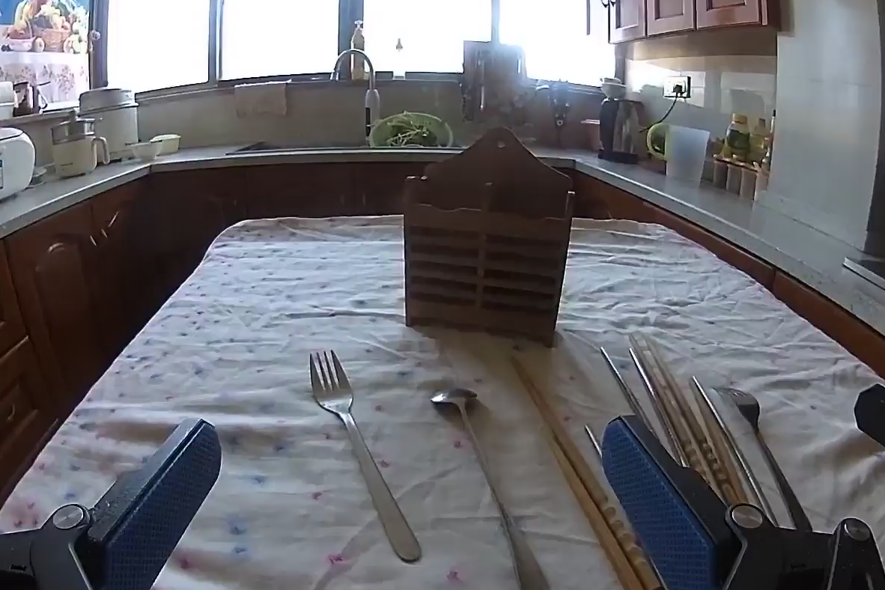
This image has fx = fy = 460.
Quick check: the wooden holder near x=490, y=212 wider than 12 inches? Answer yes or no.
no

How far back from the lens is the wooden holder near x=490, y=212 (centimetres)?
It's roughly 38.0 centimetres from the lens.

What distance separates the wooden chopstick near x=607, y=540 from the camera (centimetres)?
Approximately 20.4 centimetres.

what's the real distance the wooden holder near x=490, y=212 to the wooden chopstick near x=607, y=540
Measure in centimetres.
roughly 26.8 centimetres

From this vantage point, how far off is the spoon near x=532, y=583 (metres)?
Looks like 0.184 metres.

